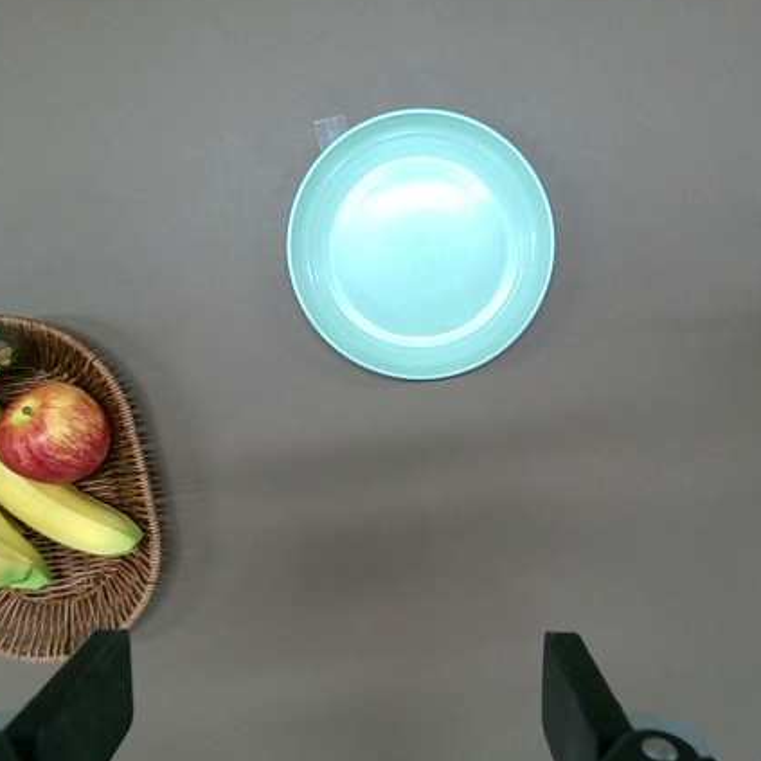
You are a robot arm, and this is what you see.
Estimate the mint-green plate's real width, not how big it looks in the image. roughly 19.5 cm
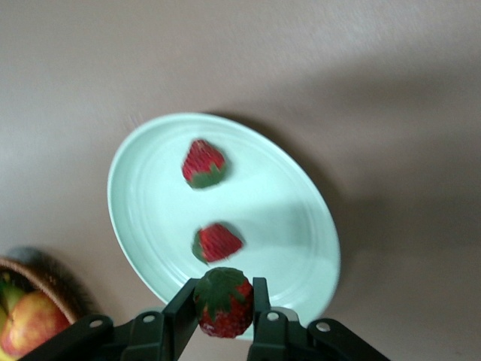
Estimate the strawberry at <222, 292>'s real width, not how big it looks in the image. roughly 2.7 cm
